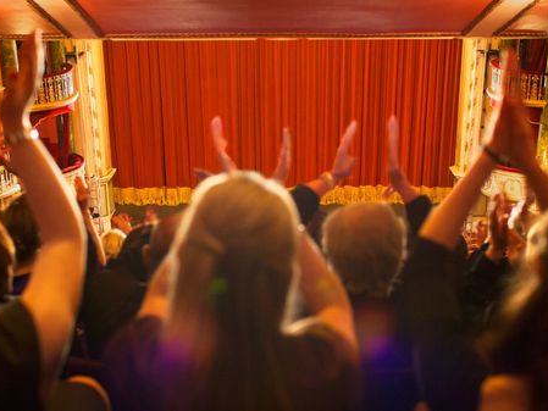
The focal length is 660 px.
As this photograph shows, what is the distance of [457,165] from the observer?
41.1 ft

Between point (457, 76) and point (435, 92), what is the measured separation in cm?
50

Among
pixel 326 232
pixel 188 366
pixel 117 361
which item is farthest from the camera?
pixel 326 232

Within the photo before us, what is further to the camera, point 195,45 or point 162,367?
point 195,45

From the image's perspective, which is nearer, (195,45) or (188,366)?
(188,366)

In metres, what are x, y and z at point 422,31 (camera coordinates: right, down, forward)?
(1.01, -1.18, 4.46)

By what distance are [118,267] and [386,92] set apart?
11.5 meters

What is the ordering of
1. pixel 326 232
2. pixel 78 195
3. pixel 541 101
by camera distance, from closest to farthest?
pixel 326 232, pixel 78 195, pixel 541 101

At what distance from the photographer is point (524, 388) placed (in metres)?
1.04

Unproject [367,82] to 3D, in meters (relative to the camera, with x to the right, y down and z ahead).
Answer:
(1.85, -2.42, 12.89)

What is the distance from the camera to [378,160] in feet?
44.0

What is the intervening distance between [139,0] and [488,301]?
10.8 ft

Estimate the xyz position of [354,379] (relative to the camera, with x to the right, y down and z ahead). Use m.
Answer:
(0.14, 0.31, 1.16)

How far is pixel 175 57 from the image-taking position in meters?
12.6

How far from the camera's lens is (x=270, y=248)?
1041mm

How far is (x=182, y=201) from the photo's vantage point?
13.4 m

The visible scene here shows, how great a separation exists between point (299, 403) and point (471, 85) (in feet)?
38.1

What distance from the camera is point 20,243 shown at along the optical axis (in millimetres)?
2019

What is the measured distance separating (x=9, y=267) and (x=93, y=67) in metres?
10.8

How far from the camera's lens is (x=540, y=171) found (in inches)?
59.3

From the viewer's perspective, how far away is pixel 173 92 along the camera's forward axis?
12.8 m

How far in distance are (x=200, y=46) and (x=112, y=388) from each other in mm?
11671

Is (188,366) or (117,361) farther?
(117,361)
